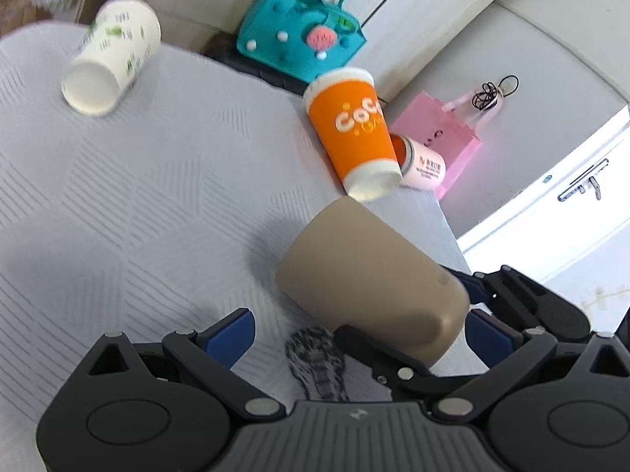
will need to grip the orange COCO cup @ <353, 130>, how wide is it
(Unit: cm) ~7.2 cm
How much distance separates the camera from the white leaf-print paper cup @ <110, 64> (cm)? ~15.3 cm
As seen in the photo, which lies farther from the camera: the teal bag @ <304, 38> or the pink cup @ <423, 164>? The teal bag
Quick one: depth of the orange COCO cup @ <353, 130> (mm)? ~322 mm
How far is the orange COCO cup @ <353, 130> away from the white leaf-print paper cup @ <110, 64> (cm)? ~23.5 cm
